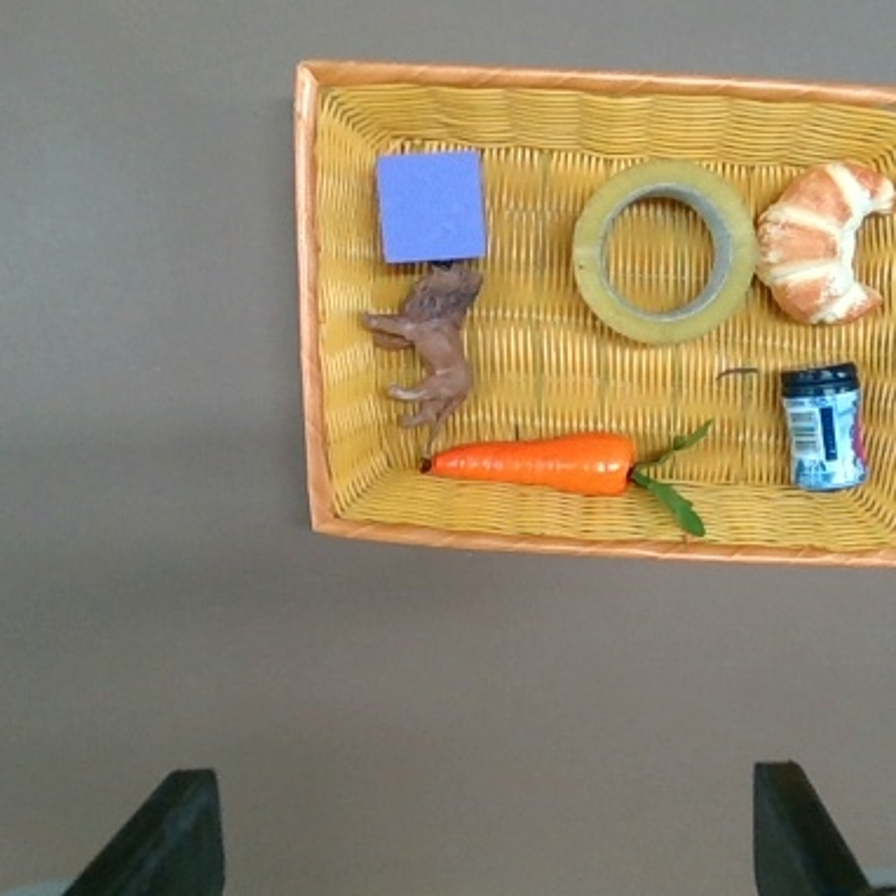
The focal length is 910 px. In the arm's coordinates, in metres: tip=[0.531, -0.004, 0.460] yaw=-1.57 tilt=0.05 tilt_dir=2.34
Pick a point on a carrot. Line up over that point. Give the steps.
Carrot: pixel (587, 463)
Where the gripper would land: (551, 438)
Offset right in the image ≈ 0.024 m
Offset up in the image ≈ -0.014 m
Image right, in the arm's axes = (cos(yaw), sin(yaw)) = (cos(-1.57), sin(-1.57)) = (0.001, -1.000)
Image up, in the arm's axes = (-sin(yaw), cos(yaw)) = (1.000, 0.001)
Move = offset right × image right + offset up × image up = 0.024 × (0.001, -1.000) + (-0.014) × (1.000, 0.001) = (-0.014, -0.024) m
Goal = tip + move = (0.531, -0.004) + (-0.014, -0.024) = (0.517, -0.028) m
Distance to move = √((-0.014)² + (-0.024)²) = 0.028 m
Already lined up (within 0.02 m)? 0.028 ≥ 0.02, so no
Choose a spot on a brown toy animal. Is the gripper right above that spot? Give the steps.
Brown toy animal: pixel (432, 317)
Where the gripper would land: (551, 438)
Offset right in the image ≈ -0.073 m
Offset up in the image ≈ 0.080 m
Image right, in the arm's axes = (cos(yaw), sin(yaw)) = (cos(-1.57), sin(-1.57)) = (0.001, -1.000)
Image up, in the arm's axes = (-sin(yaw), cos(yaw)) = (1.000, 0.001)
Move = offset right × image right + offset up × image up = -0.073 × (0.001, -1.000) + 0.080 × (1.000, 0.001) = (0.080, 0.073) m
Goal = tip + move = (0.531, -0.004) + (0.080, 0.073) = (0.611, 0.069) m
Distance to move = √(0.080² + 0.073²) = 0.108 m
Lined up (within 0.02 m)? 0.108 ≥ 0.02, so no
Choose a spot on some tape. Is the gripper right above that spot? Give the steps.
Tape: pixel (681, 181)
Where the gripper would land: (551, 438)
Offset right in the image ≈ 0.080 m
Offset up in the image ≈ 0.159 m
Image right, in the arm's axes = (cos(yaw), sin(yaw)) = (cos(-1.57), sin(-1.57)) = (0.001, -1.000)
Image up, in the arm's axes = (-sin(yaw), cos(yaw)) = (1.000, 0.001)
Move = offset right × image right + offset up × image up = 0.080 × (0.001, -1.000) + 0.159 × (1.000, 0.001) = (0.159, -0.080) m
Goal = tip + move = (0.531, -0.004) + (0.159, -0.080) = (0.690, -0.084) m
Distance to move = √(0.159² + (-0.080)²) = 0.178 m
Lined up (within 0.02 m)? 0.178 ≥ 0.02, so no
